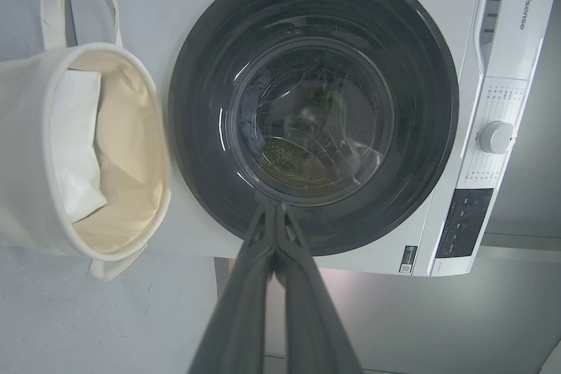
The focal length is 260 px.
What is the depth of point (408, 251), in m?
0.531
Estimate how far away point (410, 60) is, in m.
0.386
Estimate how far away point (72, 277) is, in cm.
55.8
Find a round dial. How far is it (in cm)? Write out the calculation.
Location: (496, 137)
Endpoints: (492, 153), (497, 120)
Size in the image = sqrt((497 - 492)**2 + (153 - 120)**2) = 33 px
Physical size ~ 5.6 cm
Depth = focal length * physical size / size in the image = 260 * 5.6 / 33 = 44.1 cm
